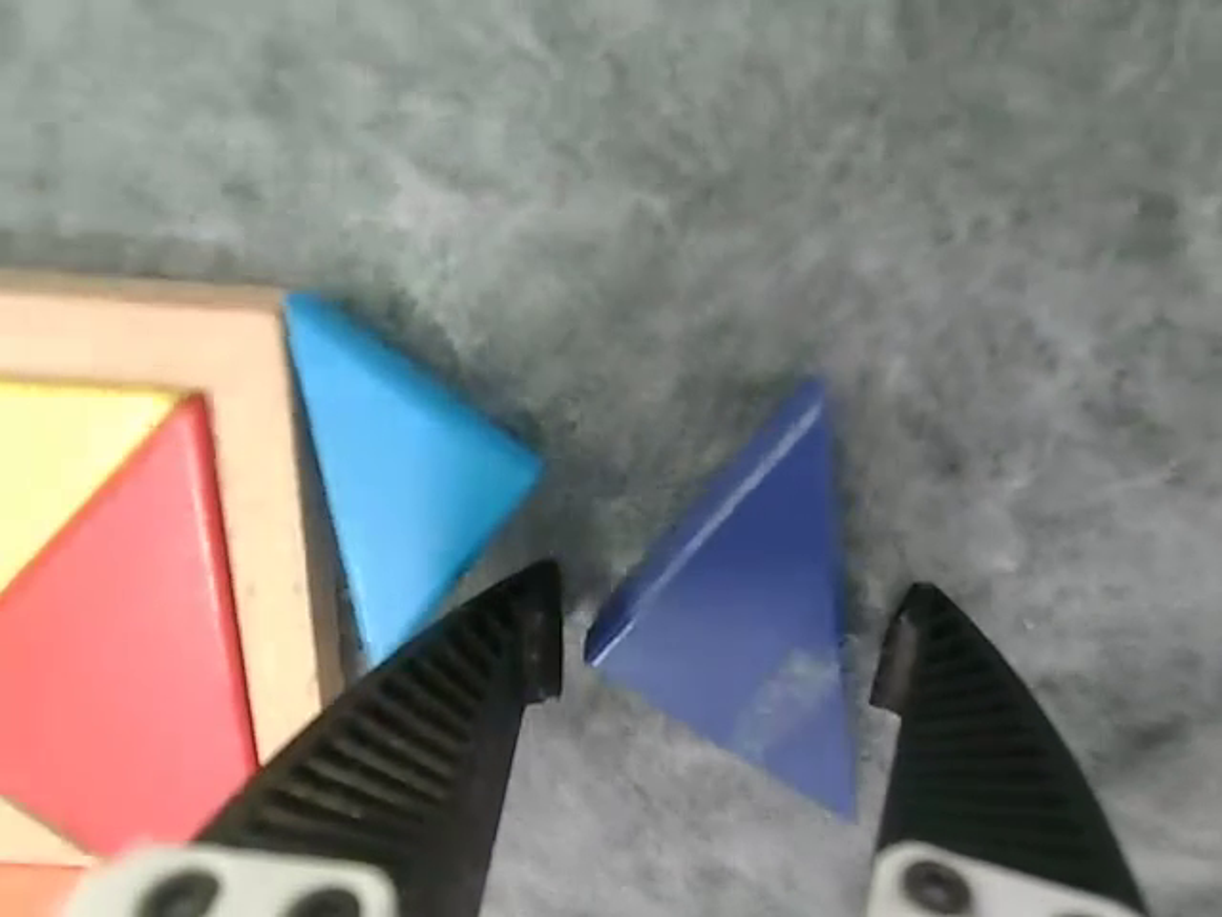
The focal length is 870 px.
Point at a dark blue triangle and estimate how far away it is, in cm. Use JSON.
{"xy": [755, 554], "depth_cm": 10.9}
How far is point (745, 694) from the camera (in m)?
0.118
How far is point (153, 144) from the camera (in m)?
0.101
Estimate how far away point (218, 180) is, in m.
0.102
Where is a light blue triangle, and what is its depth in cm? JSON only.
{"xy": [403, 469], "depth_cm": 10.3}
